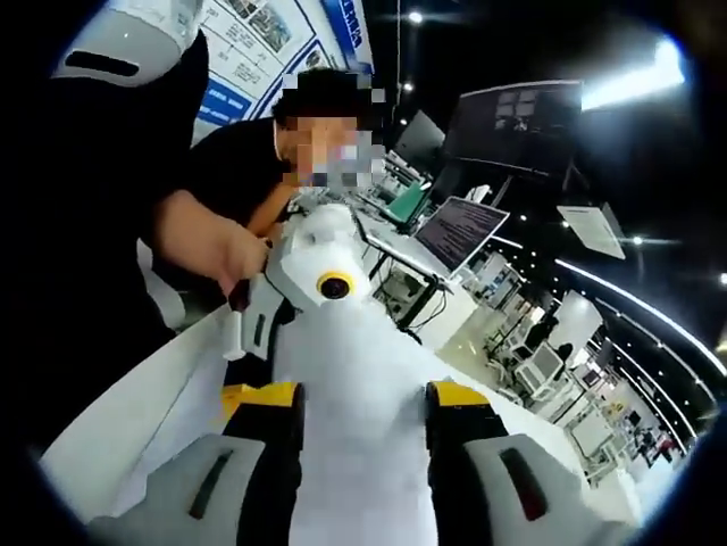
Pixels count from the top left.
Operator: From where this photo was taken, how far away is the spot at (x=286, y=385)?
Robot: 4 inches
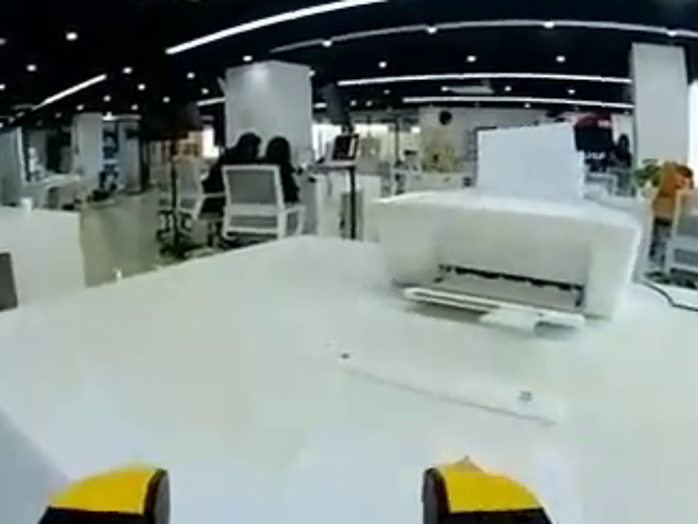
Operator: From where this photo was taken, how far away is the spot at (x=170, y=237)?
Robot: 184 inches
